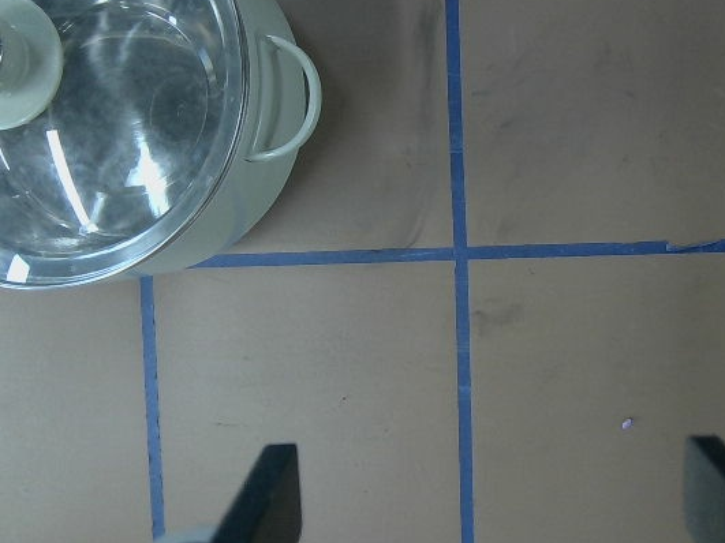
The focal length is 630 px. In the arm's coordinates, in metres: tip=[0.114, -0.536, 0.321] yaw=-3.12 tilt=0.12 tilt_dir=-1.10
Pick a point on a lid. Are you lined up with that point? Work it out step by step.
Lid: pixel (123, 62)
Where the gripper would land: (480, 302)
Gap right in the image ~ -0.228 m
Gap up in the image ~ 0.169 m
Image right, in the arm's axes = (cos(yaw), sin(yaw)) = (cos(-3.12), sin(-3.12)) = (-1.000, -0.022)
Image up, in the arm's axes = (-sin(yaw), cos(yaw)) = (0.022, -1.000)
Move = gap right * image right + gap up * image up = -0.228 * (-1.000, -0.022) + 0.169 * (0.022, -1.000) = (0.232, -0.164) m
Goal = tip + move = (0.114, -0.536) + (0.232, -0.164) = (0.346, -0.700) m
Distance to move = sqrt(0.232**2 + (-0.164)**2) = 0.284 m
Lined up (within 0.02 m)? 0.284 >= 0.02, so no
